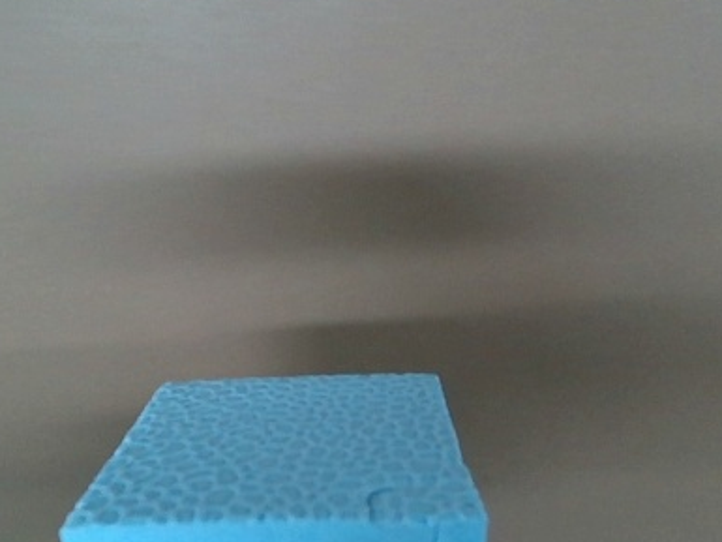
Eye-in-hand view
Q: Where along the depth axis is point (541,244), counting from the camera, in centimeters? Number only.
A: 23
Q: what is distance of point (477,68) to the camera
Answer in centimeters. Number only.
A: 21
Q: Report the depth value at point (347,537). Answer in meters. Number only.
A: 0.10
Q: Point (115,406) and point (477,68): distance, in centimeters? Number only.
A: 15
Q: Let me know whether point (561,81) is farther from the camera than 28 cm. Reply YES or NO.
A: NO
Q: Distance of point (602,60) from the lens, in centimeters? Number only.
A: 21
